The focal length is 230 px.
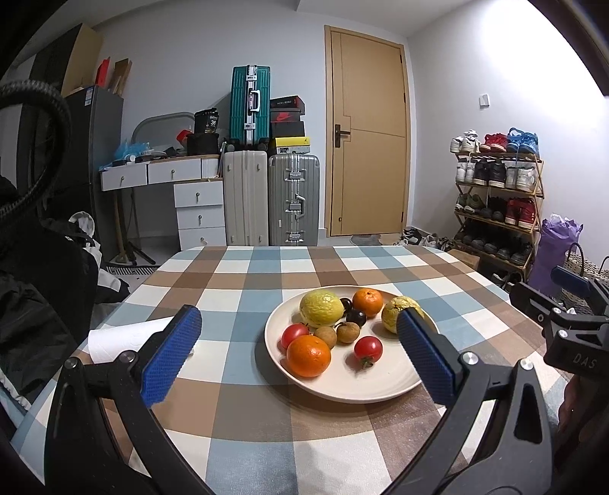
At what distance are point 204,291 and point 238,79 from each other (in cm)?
156.0

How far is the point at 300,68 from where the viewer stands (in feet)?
5.72

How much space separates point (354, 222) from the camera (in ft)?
7.52

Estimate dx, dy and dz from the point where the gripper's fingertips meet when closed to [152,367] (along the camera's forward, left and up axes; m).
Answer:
(-0.070, 0.050, -0.010)

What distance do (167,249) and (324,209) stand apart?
4.841 ft

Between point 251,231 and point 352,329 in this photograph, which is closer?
point 352,329

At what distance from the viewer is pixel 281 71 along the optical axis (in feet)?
5.65

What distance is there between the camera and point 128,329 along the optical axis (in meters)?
0.19

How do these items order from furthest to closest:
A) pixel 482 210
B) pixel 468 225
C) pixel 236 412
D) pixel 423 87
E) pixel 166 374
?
pixel 423 87
pixel 468 225
pixel 482 210
pixel 236 412
pixel 166 374

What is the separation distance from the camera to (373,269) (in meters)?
0.46

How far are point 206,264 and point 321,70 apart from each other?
2.14m

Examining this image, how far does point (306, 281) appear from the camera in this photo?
40.9 centimetres

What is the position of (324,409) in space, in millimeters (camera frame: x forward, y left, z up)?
(164, -23, -150)

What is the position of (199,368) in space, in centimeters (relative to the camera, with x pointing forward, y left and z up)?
(20.3, 10.4, -13.7)

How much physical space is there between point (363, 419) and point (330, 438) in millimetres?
34

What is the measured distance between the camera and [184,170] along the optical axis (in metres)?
1.39

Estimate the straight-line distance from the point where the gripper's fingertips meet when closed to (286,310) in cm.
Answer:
17.0

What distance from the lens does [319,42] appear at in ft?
5.52

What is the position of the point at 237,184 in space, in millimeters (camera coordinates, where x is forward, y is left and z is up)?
(1478, 400, 359)

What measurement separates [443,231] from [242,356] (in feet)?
7.19

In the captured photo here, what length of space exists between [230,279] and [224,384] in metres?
0.24

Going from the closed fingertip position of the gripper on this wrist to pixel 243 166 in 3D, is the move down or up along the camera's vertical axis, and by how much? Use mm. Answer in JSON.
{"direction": "up", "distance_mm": 507}

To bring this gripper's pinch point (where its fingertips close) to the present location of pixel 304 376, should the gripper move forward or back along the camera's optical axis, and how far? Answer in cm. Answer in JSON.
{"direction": "forward", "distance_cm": 6.2}

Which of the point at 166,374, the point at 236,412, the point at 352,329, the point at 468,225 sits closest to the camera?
the point at 166,374

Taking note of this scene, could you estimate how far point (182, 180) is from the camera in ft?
4.60

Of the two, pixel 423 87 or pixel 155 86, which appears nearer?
pixel 155 86

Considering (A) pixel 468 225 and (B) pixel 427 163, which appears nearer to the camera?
(A) pixel 468 225
